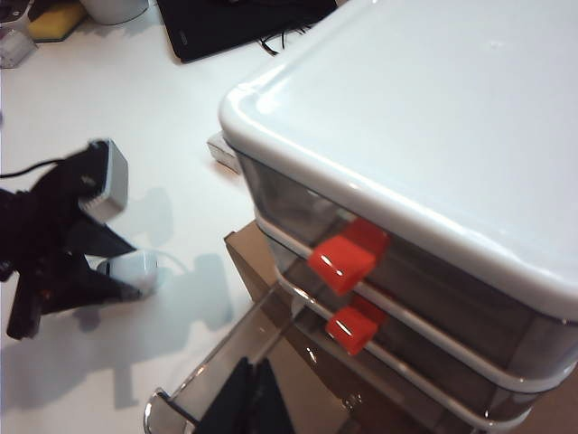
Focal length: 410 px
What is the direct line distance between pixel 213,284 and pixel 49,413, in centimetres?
17.0 centimetres.
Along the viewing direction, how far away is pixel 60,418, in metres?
0.339 metres.
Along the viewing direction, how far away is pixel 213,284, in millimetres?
401 millimetres.
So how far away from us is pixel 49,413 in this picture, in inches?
13.5 inches.
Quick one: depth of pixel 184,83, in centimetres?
64.8 centimetres.
